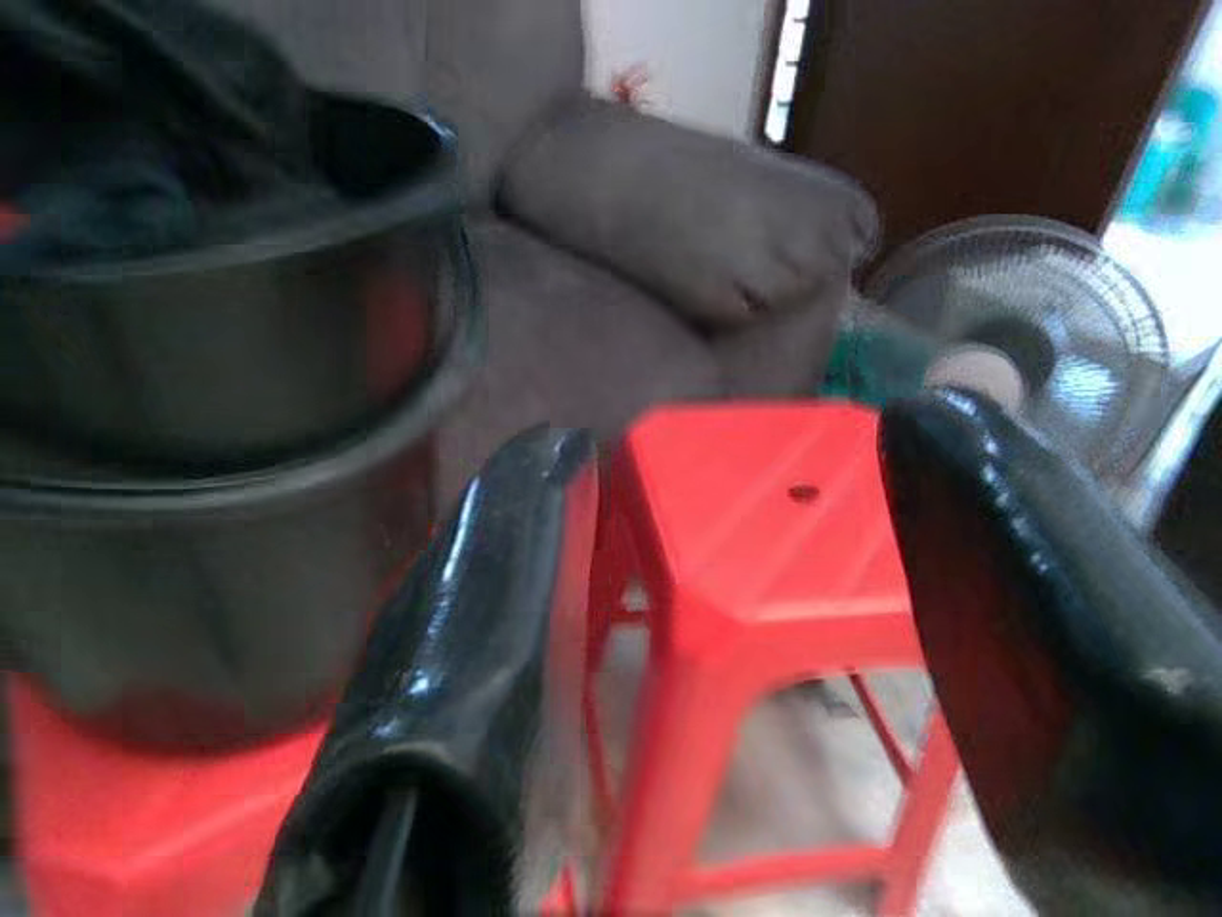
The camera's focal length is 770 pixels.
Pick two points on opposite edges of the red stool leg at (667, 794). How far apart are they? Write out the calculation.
Actual span: about 7.6 cm
Edge pixels: (624, 783), (711, 806)
Apparent span = sqrt((711 - 624)^2 + (806 - 783)^2) = 90 px
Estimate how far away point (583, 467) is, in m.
0.085
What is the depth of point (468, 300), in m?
0.378
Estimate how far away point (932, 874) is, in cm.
83.8
